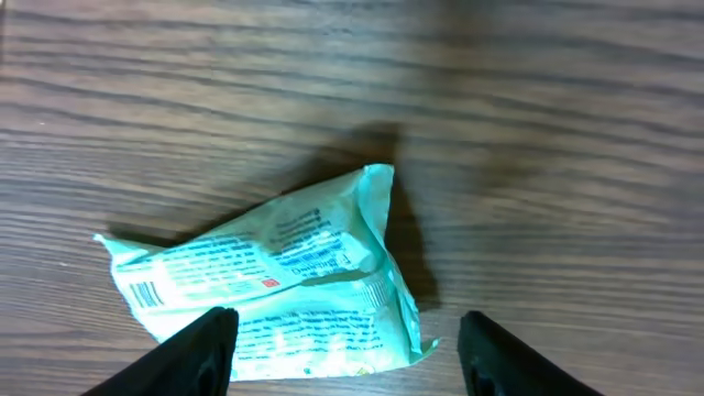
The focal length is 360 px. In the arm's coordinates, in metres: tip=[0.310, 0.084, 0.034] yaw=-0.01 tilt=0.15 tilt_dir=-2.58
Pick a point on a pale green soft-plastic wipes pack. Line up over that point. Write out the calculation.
Pale green soft-plastic wipes pack: at (294, 264)
Going straight down, the gripper lands at: (357, 273)
Error right in the image ≈ -0.021 m
Error up in the image ≈ 0.001 m
Image right, in the arm's axes = (cos(yaw), sin(yaw)) = (cos(-0.01), sin(-0.01)) = (1.000, -0.010)
Image up, in the arm's axes = (-sin(yaw), cos(yaw)) = (0.010, 1.000)
Move = error right × image right + error up × image up = -0.021 × (1.000, -0.010) + 0.001 × (0.010, 1.000) = (-0.021, 0.001) m
Goal = tip + move = (0.310, 0.084) + (-0.021, 0.001) = (0.289, 0.085) m
Distance to move = √((-0.021)² + 0.001²) = 0.021 m
Lined up before moving (within 0.02 m)? 0.021 ≥ 0.02, so no
